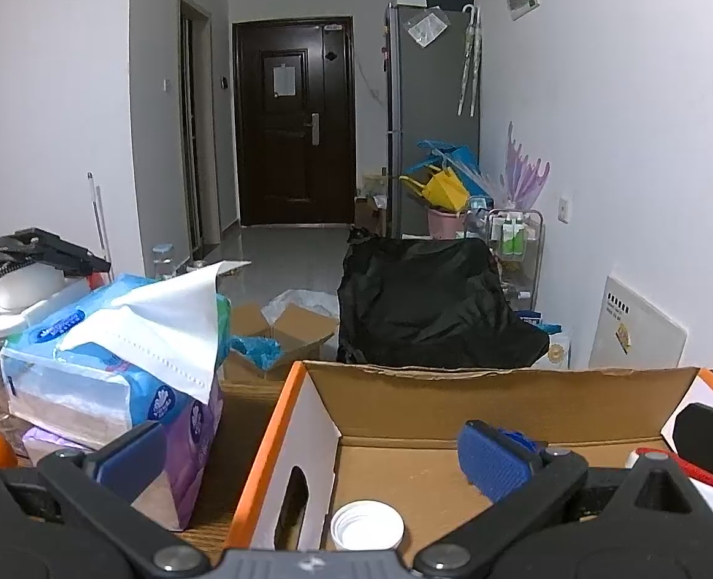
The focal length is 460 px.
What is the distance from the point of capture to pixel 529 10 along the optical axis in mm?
1648

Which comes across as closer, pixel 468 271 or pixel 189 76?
pixel 468 271

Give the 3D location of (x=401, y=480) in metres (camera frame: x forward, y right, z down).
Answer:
(0.290, 0.032, 0.128)

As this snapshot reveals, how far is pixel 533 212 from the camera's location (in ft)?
5.711

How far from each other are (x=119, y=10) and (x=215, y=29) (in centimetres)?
176.9

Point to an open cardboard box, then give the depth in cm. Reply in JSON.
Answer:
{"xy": [494, 378], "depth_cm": 30.2}

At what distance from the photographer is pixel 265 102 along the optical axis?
4.143 m

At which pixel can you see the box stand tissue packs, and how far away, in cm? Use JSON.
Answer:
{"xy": [114, 363], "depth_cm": 20.7}

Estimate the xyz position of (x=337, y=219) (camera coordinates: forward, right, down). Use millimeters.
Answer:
(4550, -185, -698)

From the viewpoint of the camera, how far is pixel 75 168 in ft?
7.105

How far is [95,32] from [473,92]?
2231 millimetres

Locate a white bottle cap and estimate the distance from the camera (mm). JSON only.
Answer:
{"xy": [366, 527], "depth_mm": 230}

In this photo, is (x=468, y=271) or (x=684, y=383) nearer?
(x=684, y=383)

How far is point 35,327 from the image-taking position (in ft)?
0.728

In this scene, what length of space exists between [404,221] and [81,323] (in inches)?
106.02

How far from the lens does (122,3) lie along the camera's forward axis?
1.892 meters

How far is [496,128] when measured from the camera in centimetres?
235.1

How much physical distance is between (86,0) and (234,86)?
226.2 cm

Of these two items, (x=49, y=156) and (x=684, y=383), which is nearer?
(x=684, y=383)

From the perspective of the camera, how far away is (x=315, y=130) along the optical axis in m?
4.259
